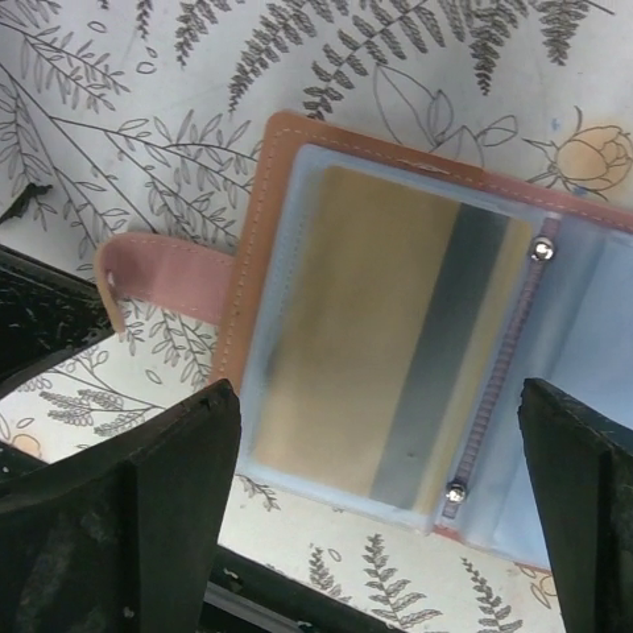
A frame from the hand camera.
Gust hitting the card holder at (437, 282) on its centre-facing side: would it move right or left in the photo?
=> Right
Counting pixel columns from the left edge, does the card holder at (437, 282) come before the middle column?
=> No
